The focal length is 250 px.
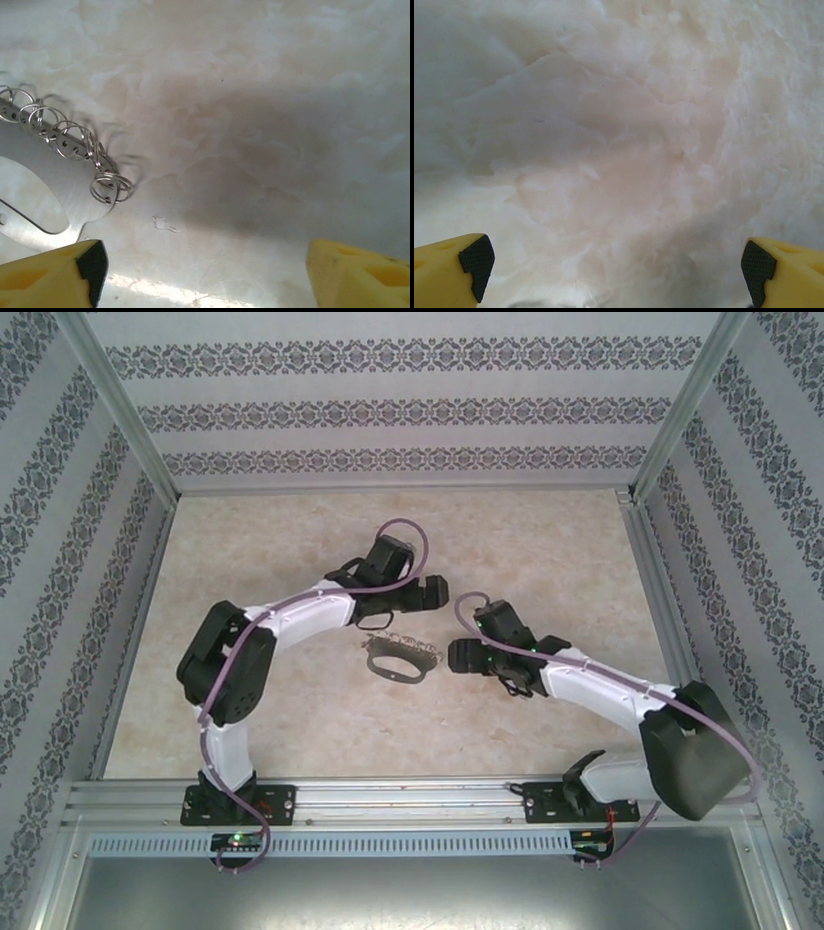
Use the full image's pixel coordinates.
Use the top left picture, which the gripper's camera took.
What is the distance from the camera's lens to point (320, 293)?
8.5cm

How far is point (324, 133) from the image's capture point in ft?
0.44

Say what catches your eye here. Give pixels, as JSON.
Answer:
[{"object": "end ring", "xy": [110, 188]}]

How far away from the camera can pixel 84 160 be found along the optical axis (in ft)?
0.55

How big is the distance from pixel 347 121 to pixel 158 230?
0.400 ft

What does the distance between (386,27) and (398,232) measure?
0.10 meters

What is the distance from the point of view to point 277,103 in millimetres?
140

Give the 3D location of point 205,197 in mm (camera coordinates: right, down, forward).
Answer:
(0, 23, 146)

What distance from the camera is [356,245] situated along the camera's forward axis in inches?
4.95

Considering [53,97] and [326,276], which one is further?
[53,97]

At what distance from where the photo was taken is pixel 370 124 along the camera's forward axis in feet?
0.42

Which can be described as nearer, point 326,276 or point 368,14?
point 326,276

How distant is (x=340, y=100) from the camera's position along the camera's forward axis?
13.3 centimetres

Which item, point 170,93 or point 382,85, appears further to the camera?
point 170,93

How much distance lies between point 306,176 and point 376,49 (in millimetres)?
75

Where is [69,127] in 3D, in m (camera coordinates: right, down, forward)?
(-0.093, -0.020, 0.172)

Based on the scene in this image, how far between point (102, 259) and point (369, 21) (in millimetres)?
170

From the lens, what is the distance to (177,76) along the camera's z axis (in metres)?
0.16
